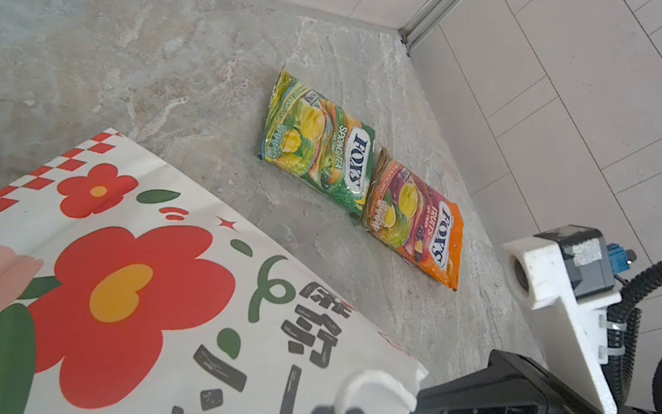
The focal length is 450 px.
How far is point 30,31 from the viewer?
42.0 centimetres

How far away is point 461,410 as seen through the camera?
0.813 ft

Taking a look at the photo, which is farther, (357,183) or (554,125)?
(554,125)

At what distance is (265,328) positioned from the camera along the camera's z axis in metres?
0.23

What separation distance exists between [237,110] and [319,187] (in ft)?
0.43

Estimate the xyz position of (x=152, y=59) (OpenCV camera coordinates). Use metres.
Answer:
(-0.199, -0.154, 0.486)

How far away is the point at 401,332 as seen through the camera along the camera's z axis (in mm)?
538

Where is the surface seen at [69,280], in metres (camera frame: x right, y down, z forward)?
(-0.138, 0.035, 0.240)

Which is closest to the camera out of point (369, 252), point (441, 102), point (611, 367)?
point (611, 367)

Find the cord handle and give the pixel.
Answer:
[366, 380]

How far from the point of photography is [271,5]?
63.8cm

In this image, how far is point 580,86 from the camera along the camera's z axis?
660 millimetres

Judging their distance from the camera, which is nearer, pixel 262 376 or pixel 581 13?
pixel 262 376

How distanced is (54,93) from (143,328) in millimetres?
295

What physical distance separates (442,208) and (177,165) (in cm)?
37.7

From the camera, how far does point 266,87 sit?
0.57 metres

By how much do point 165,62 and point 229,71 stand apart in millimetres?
77

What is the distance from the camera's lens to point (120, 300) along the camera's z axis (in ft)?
0.76
